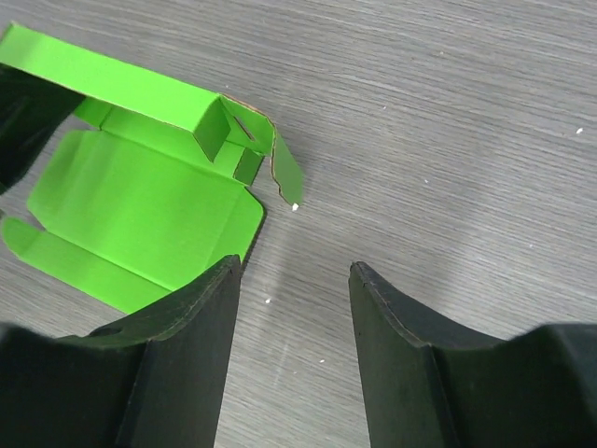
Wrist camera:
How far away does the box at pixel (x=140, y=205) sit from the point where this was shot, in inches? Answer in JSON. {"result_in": 9.6}
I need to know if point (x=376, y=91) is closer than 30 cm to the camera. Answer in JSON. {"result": true}
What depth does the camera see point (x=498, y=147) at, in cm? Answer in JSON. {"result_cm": 21.7}
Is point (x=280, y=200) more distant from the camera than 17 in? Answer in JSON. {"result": false}
